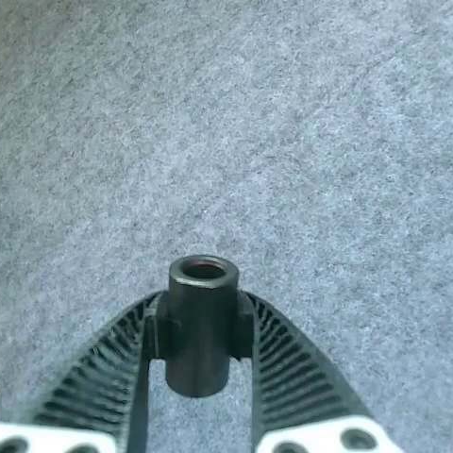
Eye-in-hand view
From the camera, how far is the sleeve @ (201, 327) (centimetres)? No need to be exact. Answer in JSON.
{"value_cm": 11}
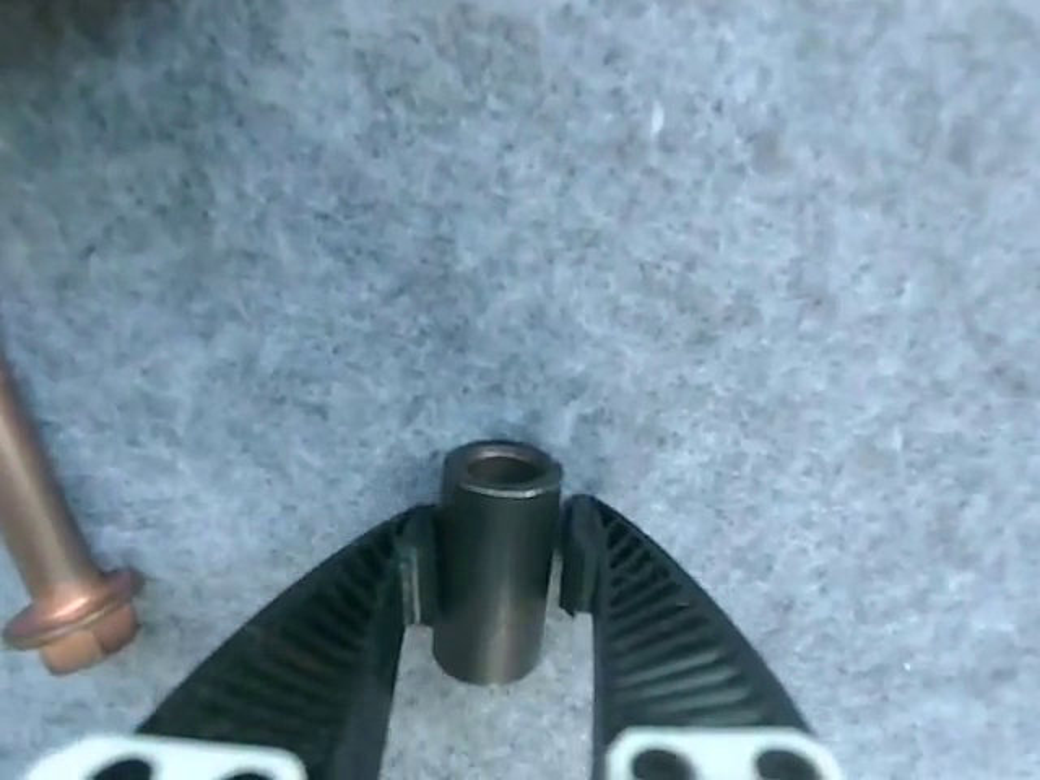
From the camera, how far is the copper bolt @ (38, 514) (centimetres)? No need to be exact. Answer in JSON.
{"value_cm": 11}
